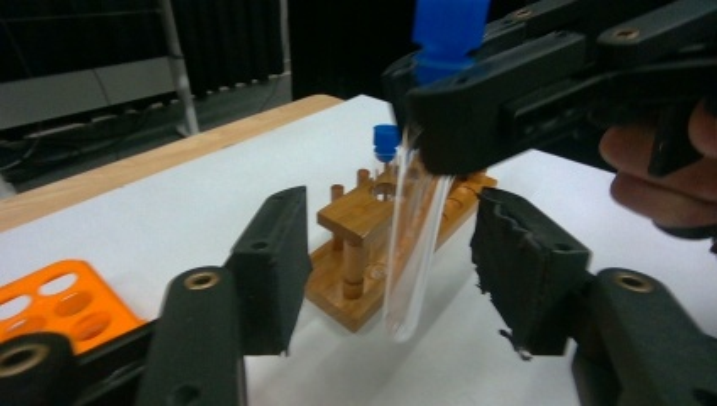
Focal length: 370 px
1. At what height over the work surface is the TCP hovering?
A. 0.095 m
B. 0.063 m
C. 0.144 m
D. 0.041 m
C.
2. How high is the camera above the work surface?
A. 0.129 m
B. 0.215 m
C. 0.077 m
B.
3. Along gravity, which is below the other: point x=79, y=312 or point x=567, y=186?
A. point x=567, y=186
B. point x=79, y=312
A.
